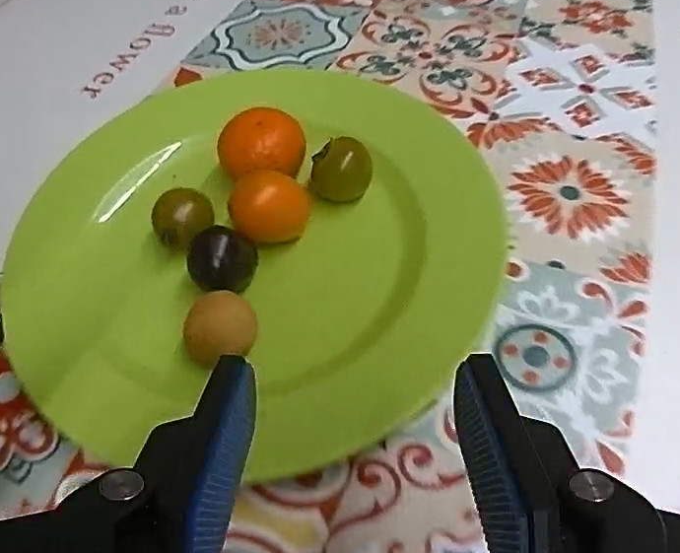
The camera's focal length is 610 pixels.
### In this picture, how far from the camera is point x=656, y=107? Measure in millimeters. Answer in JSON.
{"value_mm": 307}

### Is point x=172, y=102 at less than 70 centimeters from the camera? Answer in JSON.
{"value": true}

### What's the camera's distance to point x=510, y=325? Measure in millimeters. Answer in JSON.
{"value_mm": 235}

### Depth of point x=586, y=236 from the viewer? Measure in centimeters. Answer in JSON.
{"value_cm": 25.7}

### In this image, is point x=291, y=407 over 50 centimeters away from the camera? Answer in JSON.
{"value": false}

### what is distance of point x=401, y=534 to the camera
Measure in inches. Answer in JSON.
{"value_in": 7.5}

